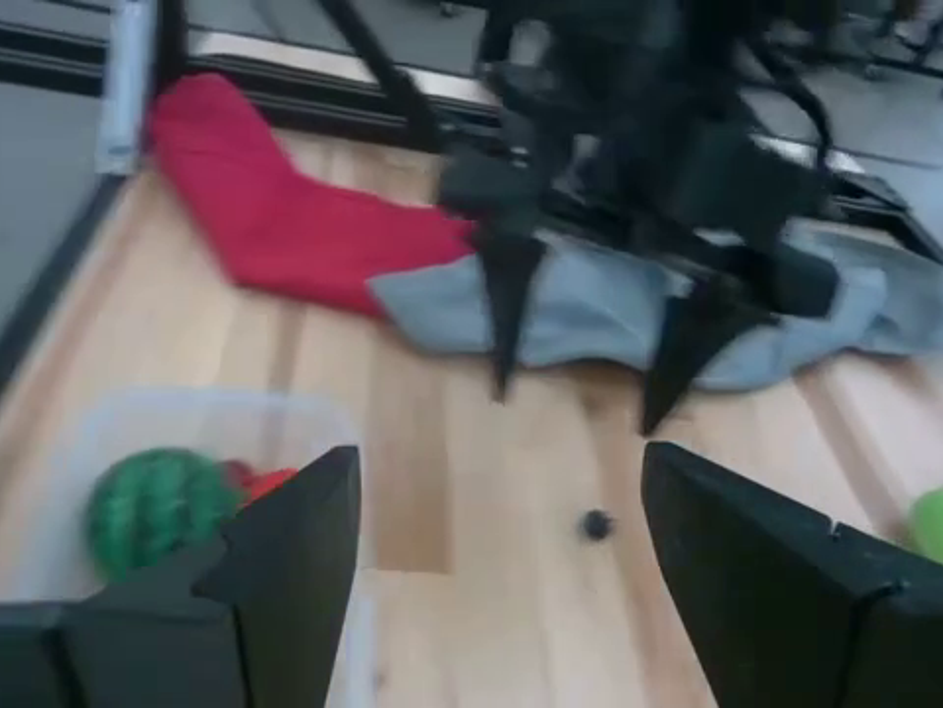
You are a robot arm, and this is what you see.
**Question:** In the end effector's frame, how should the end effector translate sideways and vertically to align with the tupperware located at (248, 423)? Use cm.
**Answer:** left: 10.1 cm, down: 7.6 cm

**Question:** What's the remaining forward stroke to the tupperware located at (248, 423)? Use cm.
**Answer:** 17.0 cm

